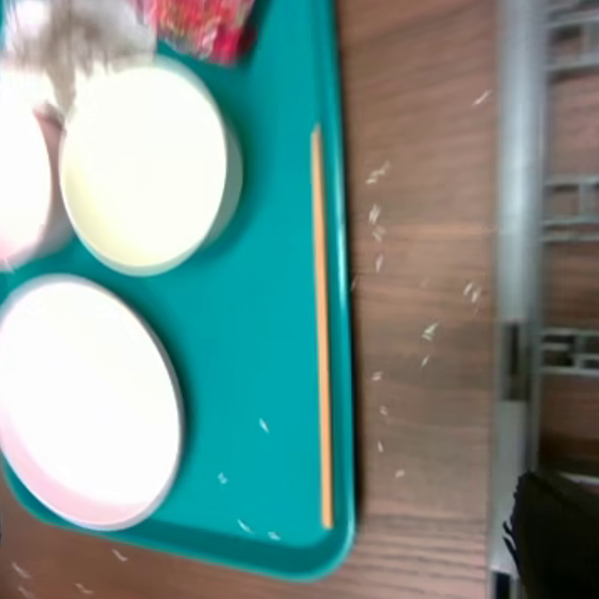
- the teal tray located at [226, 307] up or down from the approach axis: down
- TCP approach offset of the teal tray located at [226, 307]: 0.25 m
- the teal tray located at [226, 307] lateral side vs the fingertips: left
